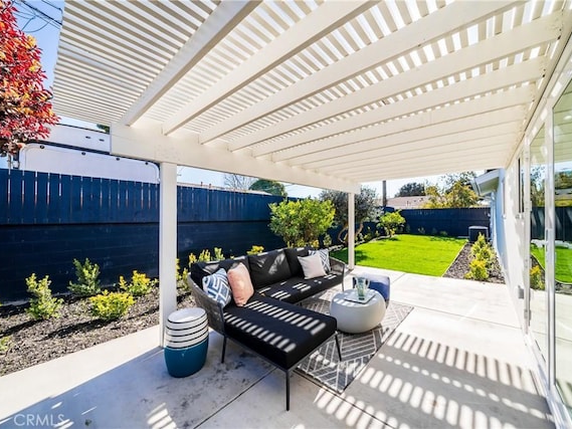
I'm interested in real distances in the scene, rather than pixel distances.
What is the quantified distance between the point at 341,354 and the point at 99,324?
3580mm

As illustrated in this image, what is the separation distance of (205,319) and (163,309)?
84 centimetres

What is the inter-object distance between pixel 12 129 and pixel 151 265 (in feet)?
11.2

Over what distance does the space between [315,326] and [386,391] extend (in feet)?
2.96

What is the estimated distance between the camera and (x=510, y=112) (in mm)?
2697

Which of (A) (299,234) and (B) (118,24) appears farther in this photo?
(A) (299,234)

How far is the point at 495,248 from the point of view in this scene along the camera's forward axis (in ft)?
30.6

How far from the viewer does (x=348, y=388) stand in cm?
244

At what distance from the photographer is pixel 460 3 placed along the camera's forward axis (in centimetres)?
139

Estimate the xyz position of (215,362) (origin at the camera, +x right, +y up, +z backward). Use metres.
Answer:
(-0.83, -1.76, -2.98)

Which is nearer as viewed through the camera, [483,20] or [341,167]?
[483,20]

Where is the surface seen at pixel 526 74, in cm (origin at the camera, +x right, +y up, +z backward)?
(199, 115, -194)

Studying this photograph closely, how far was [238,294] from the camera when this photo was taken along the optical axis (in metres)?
3.55

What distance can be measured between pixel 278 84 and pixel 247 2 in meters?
1.17

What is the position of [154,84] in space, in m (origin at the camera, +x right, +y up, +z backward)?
(-1.16, 1.15, -2.25)

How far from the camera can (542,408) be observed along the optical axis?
82.5 inches

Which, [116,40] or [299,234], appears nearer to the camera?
[116,40]

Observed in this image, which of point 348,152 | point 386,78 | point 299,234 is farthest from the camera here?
point 299,234

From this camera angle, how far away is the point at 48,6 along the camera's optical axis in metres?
3.95

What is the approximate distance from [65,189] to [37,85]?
214 centimetres

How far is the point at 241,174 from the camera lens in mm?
4322

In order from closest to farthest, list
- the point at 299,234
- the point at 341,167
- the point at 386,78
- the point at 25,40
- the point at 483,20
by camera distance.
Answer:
1. the point at 483,20
2. the point at 386,78
3. the point at 25,40
4. the point at 341,167
5. the point at 299,234

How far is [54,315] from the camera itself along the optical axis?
394 cm
